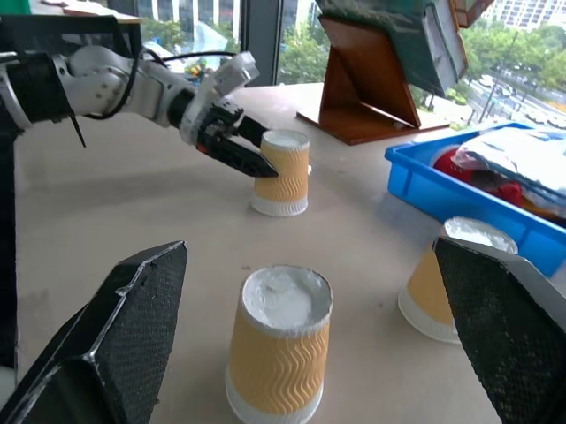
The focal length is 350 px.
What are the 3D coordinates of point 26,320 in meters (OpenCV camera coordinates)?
(-0.197, 0.083, 0.267)

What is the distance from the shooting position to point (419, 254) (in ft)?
1.26

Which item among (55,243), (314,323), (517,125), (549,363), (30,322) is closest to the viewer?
(549,363)

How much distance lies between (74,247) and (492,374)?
0.36m

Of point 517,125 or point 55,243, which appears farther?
point 517,125

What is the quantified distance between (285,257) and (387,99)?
48.8cm

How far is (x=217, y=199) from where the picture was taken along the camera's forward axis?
1.419 feet

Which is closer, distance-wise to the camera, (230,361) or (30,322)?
(230,361)

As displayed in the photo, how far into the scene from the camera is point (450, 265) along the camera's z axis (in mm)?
93

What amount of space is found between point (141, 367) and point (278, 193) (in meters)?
0.34

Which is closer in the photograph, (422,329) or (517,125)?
(422,329)

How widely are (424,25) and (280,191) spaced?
0.969ft

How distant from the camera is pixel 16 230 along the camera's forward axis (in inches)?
13.84

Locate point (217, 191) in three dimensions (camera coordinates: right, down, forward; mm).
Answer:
(-80, -29, 448)

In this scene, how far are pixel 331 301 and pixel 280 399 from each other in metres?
0.06

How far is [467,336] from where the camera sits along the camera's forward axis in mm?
84

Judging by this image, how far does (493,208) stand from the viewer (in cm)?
36.2

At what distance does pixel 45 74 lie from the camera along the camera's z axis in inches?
13.48

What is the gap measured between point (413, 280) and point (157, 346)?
26.8cm

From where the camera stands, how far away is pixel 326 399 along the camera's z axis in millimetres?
238

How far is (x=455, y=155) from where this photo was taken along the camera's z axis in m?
0.43

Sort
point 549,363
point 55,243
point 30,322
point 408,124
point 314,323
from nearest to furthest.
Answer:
point 549,363 → point 314,323 → point 30,322 → point 55,243 → point 408,124

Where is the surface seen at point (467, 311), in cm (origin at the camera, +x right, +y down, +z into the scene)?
(4.6, 2.4, 8.5)
